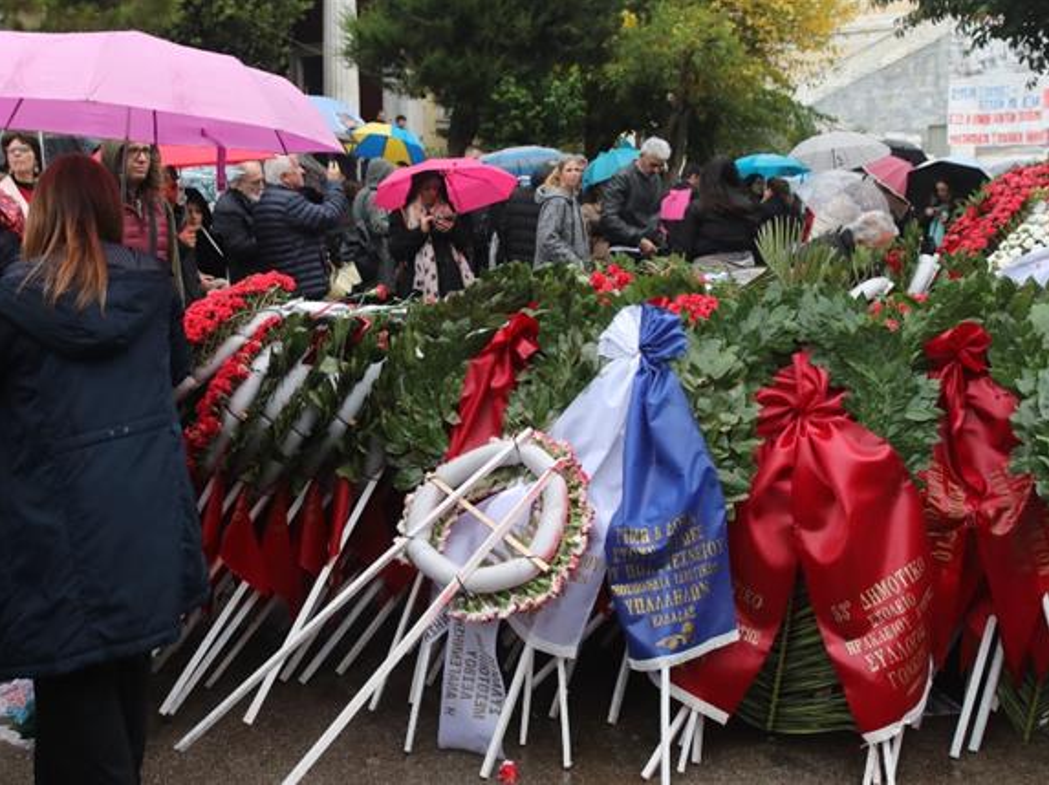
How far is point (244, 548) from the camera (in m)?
4.387
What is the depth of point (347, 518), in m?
4.262
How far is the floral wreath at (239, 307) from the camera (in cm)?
441.0
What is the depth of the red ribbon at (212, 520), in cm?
445.7
